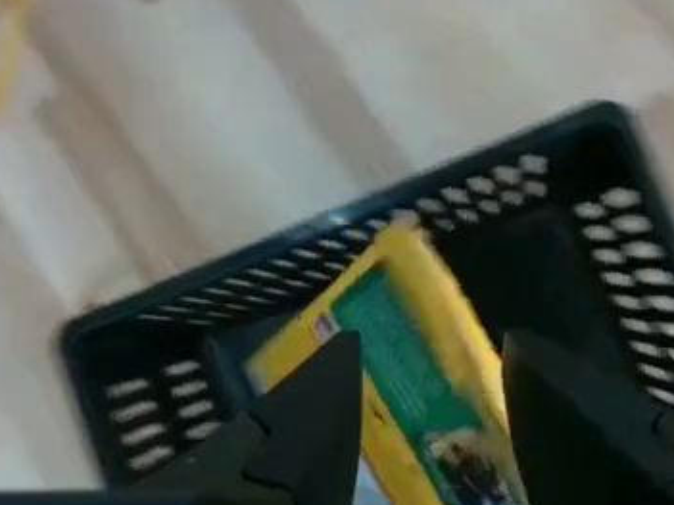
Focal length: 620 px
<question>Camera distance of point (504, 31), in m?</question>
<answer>about 0.193 m</answer>
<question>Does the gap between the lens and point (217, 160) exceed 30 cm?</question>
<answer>no</answer>
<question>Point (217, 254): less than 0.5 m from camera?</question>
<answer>yes</answer>
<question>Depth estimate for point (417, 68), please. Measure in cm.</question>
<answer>about 20.0 cm</answer>
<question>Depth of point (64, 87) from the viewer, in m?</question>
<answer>about 0.233 m</answer>
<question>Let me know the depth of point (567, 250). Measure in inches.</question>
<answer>about 7.2 in</answer>
